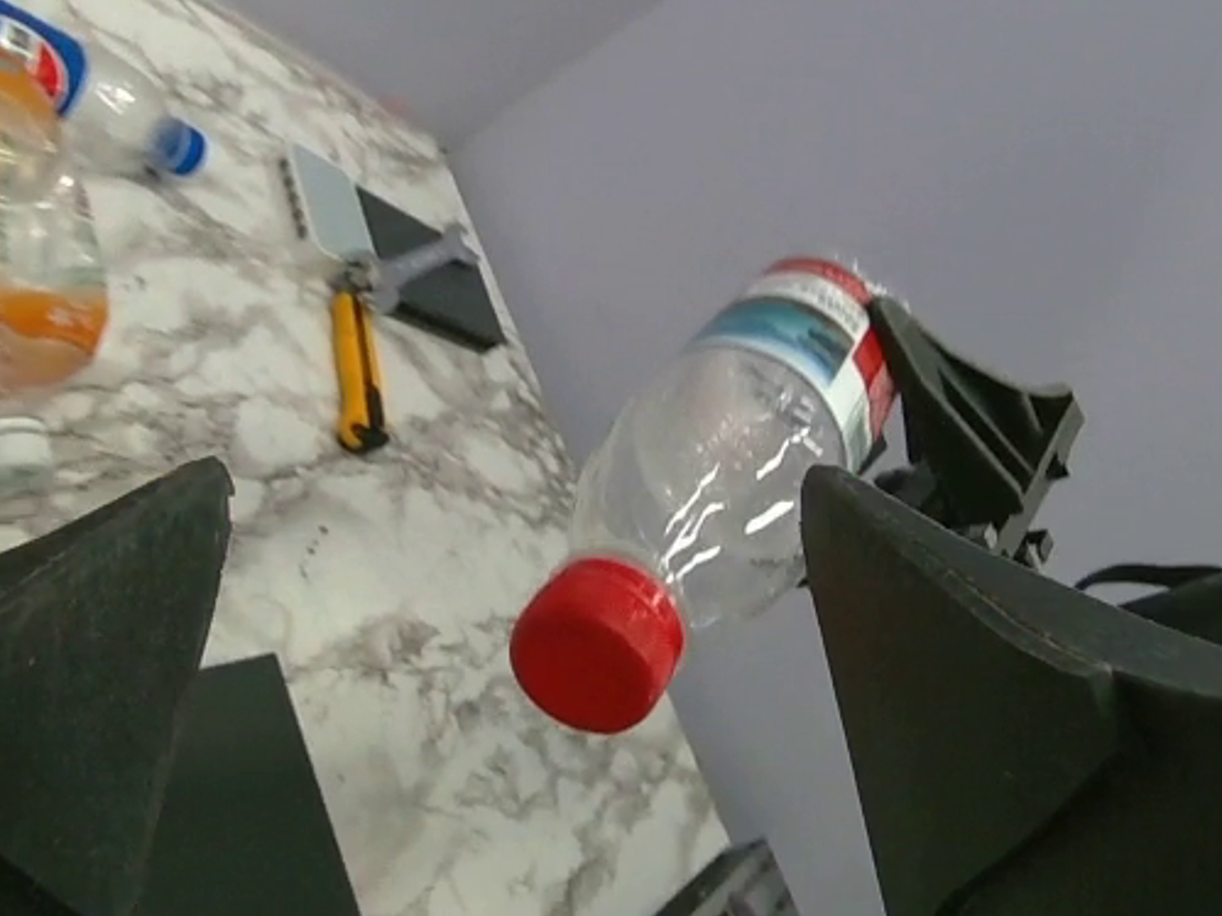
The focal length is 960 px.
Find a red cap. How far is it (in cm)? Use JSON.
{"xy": [601, 635], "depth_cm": 17.8}
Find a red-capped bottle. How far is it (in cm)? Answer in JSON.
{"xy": [779, 388], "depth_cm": 25.2}
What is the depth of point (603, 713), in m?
0.182
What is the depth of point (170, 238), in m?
0.553
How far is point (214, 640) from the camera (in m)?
0.434
